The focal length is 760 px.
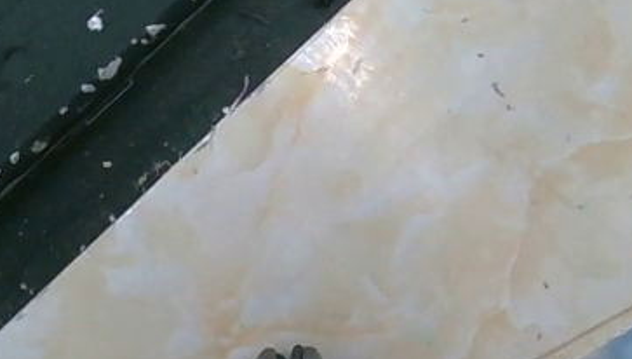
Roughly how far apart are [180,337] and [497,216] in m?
0.07

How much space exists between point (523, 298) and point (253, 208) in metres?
0.06

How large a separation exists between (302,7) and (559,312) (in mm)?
80

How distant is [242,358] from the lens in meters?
0.15

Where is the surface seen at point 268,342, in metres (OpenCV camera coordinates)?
(-0.009, 0.033, 0.148)

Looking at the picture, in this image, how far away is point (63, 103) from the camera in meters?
0.14

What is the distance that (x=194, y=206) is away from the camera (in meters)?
0.14

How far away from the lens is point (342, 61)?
0.472 feet

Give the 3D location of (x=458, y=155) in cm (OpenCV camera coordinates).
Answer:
(2.8, -0.4, 14.8)

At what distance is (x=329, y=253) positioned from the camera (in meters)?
0.15

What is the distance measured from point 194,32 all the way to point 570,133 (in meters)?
0.07

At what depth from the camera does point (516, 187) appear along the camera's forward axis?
15.0cm

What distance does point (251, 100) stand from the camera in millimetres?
143

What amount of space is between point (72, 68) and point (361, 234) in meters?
0.06

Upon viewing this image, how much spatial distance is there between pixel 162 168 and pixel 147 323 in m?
0.03

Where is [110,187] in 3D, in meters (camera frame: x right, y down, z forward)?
(-0.040, 0.002, 0.146)

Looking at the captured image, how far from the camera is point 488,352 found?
0.15 metres

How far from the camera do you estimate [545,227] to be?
151 millimetres
